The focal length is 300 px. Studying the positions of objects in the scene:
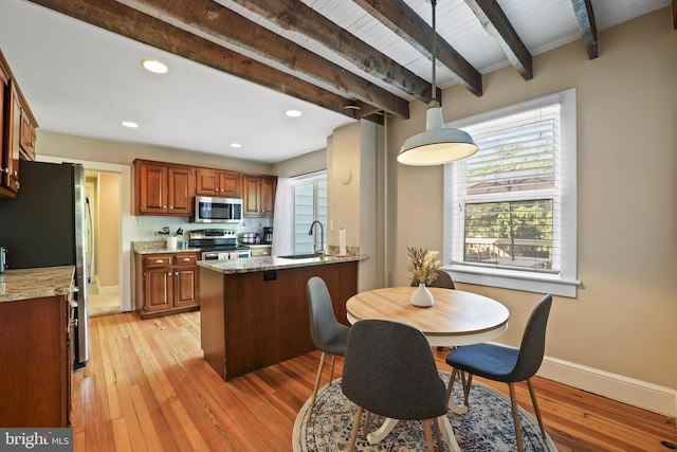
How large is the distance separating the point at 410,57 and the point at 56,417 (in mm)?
3298

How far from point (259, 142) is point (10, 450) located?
145 inches

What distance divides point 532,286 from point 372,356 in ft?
6.04

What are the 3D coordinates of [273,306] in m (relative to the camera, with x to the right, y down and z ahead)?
(-0.59, 0.73, 2.69)

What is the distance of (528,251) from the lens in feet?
8.04

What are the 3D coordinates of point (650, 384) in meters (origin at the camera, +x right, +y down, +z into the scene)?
(2.03, 1.03, 1.94)

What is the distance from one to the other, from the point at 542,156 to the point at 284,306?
8.27 feet

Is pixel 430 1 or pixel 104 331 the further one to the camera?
pixel 104 331

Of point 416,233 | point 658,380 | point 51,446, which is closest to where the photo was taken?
point 51,446

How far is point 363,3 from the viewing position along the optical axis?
1619mm

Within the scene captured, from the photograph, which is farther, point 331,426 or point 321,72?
point 321,72

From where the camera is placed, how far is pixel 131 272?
4.32 metres

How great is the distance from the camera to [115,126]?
357 cm

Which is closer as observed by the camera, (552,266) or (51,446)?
(51,446)

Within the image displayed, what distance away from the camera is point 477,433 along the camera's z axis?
5.65ft

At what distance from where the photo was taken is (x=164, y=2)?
160 cm

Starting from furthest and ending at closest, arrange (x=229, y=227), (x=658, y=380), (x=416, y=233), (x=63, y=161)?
(x=229, y=227) > (x=63, y=161) > (x=416, y=233) > (x=658, y=380)

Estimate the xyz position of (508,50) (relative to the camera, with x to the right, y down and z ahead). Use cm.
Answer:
(118, -122, 207)

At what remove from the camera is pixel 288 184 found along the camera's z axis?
5.51 metres

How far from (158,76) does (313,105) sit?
51.4 inches

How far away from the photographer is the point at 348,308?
1769 millimetres

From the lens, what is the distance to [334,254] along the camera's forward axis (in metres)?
3.55

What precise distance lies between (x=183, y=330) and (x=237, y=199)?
7.50 ft
